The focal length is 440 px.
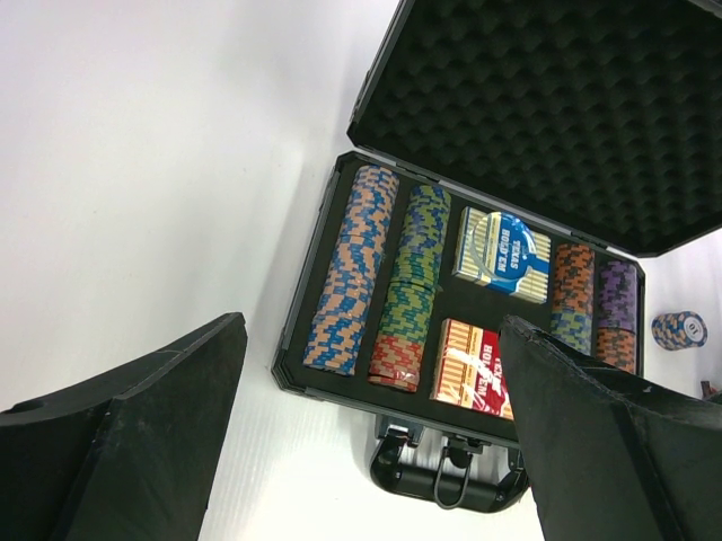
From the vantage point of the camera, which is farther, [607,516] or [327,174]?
[327,174]

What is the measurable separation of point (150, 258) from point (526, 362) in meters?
0.328

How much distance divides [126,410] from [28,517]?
0.067ft

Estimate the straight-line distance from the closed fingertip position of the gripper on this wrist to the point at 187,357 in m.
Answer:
0.062

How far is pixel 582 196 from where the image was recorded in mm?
409

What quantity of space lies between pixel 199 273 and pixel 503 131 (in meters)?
0.279

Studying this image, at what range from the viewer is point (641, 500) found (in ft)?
0.230

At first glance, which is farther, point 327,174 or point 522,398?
point 327,174

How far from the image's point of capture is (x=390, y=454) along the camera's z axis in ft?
1.126

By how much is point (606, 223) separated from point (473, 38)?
0.785 feet

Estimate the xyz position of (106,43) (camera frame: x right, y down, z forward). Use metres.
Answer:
(-0.241, -0.211, 0.402)

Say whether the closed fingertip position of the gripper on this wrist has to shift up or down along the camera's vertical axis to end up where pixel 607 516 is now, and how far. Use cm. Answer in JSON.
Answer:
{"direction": "down", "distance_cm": 2.6}

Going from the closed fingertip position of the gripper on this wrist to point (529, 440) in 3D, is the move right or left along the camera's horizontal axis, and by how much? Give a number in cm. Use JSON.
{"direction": "right", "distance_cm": 4.4}

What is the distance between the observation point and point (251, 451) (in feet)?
1.122

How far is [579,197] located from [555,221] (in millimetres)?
30

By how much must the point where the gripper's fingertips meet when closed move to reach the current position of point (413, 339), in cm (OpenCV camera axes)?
(3.4, 3.3, 18.7)

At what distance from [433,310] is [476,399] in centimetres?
7.7

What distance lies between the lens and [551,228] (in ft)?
1.402

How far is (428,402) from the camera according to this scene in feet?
1.118

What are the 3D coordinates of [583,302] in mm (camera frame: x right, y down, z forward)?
(194, 28, 392)

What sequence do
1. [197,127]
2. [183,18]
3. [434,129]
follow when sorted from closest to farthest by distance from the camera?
[434,129]
[197,127]
[183,18]

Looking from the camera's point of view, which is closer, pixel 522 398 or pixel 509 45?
pixel 522 398

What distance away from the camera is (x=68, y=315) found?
332mm

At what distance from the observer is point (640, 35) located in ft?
0.888

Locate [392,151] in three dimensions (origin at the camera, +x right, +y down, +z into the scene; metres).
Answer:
(0.022, -0.105, 0.387)

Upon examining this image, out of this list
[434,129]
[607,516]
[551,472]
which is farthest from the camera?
[434,129]

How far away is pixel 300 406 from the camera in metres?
0.362
